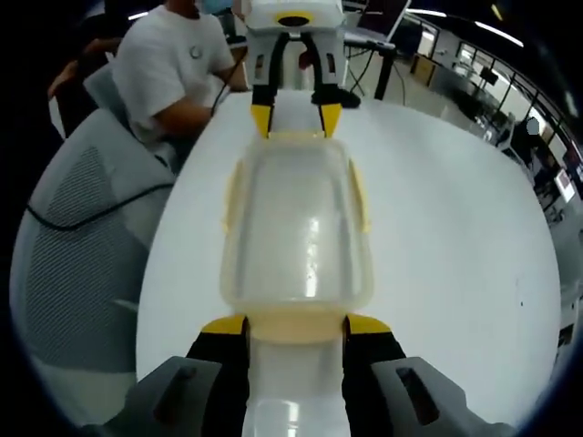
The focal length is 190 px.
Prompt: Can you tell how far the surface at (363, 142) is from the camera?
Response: Somewhere near 27.7 centimeters.

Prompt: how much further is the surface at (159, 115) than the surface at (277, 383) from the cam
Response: 20.4 centimeters farther.

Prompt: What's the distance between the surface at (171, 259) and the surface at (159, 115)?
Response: Just about 39.6 centimeters.

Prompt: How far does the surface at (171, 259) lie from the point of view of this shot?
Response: Estimated at 18.3 centimeters.

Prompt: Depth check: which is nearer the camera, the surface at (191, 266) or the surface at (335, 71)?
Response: The surface at (335, 71) is nearer.

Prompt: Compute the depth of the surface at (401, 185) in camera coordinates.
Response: That's 23.6 centimeters.

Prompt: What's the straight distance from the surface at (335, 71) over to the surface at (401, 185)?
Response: approx 17.3 centimeters

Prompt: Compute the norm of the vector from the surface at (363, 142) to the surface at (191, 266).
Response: They're about 29.9 centimeters apart.

